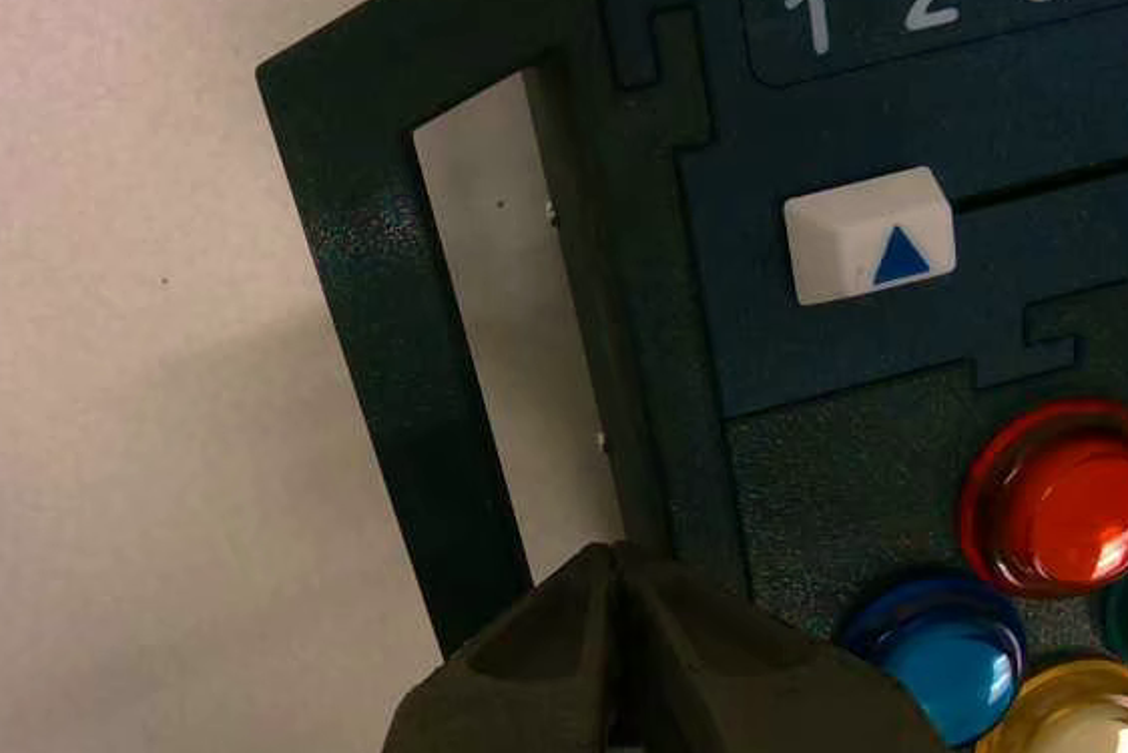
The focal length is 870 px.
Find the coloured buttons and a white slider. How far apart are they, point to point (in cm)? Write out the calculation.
Coloured buttons: at (1066, 498), depth ≈ 12.3 cm
White slider: at (872, 235), depth ≈ 10.6 cm
Gap across the image ≈ 4.8 cm
Depth gap = 12.3 - 10.6 = 1.7 cm
Total distance = √(gap across the image² + depth gap²) = √(4.8² + 1.7²) = 5.1 cm
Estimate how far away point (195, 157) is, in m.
0.189
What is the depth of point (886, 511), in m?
0.129
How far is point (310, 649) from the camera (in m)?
0.228
